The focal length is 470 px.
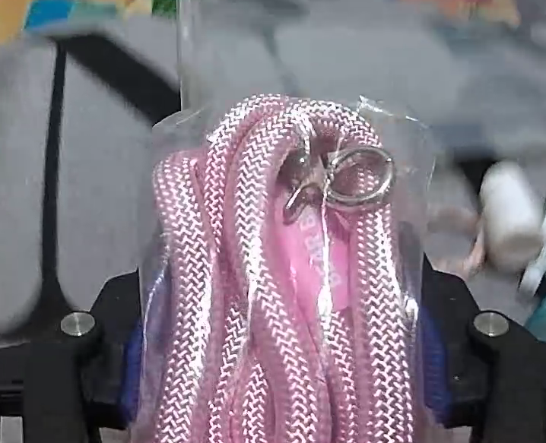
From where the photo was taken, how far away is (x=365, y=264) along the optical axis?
90 mm

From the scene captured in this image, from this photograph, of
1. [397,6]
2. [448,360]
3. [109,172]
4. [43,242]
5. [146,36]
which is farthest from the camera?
[397,6]

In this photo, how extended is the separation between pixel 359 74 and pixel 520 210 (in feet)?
0.483

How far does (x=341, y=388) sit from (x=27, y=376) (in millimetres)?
53

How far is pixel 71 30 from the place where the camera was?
0.961ft

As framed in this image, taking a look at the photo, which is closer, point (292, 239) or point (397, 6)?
point (292, 239)

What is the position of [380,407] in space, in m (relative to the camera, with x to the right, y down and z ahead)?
(0.018, 0.033, 0.075)

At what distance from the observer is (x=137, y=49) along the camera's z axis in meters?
0.288

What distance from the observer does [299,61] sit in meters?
0.298

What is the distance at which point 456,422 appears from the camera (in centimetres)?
7.0

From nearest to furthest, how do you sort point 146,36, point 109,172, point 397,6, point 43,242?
point 43,242, point 109,172, point 146,36, point 397,6

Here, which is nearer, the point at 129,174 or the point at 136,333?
the point at 136,333

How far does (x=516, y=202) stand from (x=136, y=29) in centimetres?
27.0

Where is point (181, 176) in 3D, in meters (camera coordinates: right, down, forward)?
(-0.019, -0.009, 0.097)

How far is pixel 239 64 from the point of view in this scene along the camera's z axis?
28.8 cm

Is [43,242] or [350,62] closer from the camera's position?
[43,242]

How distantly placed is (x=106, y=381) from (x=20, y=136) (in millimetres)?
210

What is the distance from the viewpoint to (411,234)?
0.306ft

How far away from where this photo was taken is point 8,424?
0.154 meters

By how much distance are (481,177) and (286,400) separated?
0.224m

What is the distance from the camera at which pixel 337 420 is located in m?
0.076

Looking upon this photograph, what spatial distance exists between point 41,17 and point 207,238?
1.742 feet

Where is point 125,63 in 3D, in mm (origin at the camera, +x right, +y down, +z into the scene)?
(-97, -99, 279)
